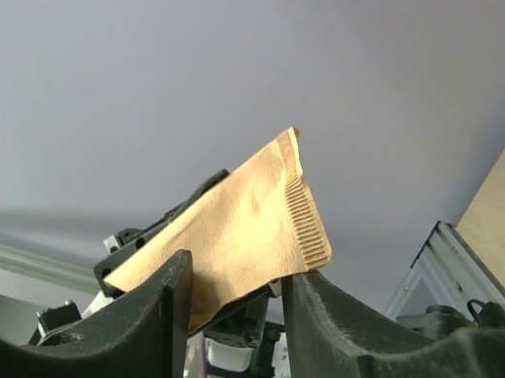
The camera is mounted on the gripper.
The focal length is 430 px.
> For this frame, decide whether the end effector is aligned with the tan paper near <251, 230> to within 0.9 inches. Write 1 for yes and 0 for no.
1
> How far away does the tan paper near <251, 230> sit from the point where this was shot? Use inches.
5.6 inches
